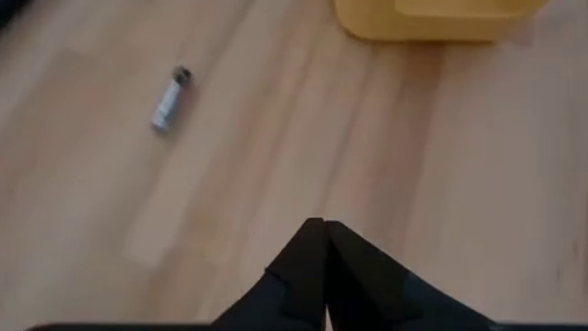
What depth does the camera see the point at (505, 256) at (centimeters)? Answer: 24.0cm
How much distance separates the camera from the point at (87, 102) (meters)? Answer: 0.237m
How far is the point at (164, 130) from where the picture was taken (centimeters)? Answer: 23.8cm
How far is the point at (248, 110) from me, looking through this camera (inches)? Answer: 10.0in
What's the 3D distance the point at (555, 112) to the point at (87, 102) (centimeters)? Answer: 31.1cm
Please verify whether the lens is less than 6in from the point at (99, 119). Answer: no
